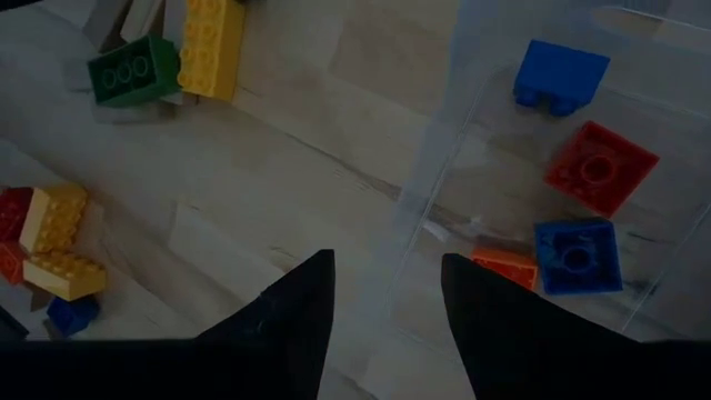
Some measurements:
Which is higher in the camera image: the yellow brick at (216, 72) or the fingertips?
The yellow brick at (216, 72)

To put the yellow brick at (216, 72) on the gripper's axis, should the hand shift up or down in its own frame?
up

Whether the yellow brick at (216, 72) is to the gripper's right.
No

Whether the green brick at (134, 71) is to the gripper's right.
No

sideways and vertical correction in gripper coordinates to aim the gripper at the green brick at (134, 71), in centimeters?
left by 15.9, then up by 5.3

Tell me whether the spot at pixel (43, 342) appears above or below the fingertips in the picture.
Below

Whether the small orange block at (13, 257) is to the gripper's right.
No

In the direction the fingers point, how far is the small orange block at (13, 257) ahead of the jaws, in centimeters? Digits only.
20.8

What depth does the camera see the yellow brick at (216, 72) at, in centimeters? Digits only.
23.5

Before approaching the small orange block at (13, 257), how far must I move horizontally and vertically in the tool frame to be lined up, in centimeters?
left by 34.5, then down by 11.6

